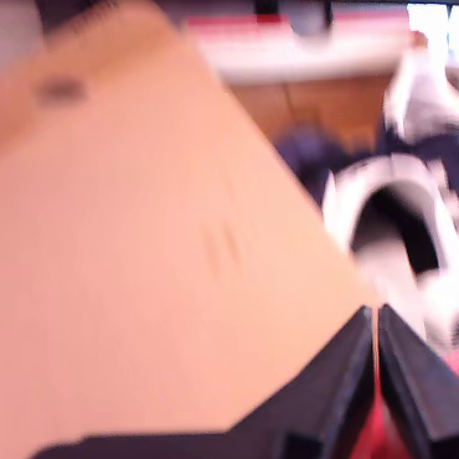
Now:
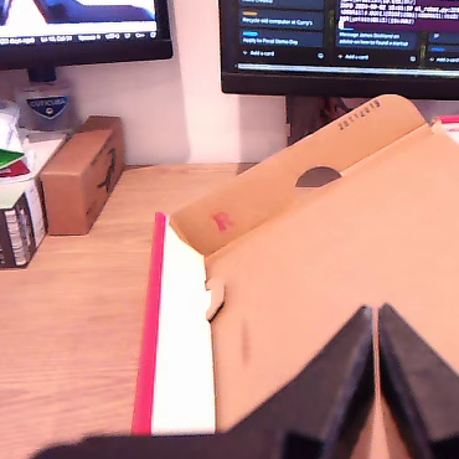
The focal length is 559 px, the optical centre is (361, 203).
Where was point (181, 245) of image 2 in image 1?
out of view
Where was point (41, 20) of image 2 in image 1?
out of view
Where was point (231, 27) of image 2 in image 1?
out of view
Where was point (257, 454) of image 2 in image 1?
on the gripper
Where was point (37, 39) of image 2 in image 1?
out of view
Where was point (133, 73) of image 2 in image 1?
out of view
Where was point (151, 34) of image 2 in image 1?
out of view
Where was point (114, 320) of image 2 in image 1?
out of view
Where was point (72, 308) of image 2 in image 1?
out of view
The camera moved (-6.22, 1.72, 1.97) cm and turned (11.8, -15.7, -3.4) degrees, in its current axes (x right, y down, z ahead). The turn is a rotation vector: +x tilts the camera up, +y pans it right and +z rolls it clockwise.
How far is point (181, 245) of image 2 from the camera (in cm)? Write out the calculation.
In image 1: out of view, so can't triangulate
Depth by eye ~ 39.2 cm
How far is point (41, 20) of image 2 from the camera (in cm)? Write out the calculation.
In image 1: out of view, so can't triangulate
Depth by eye ~ 44.9 cm
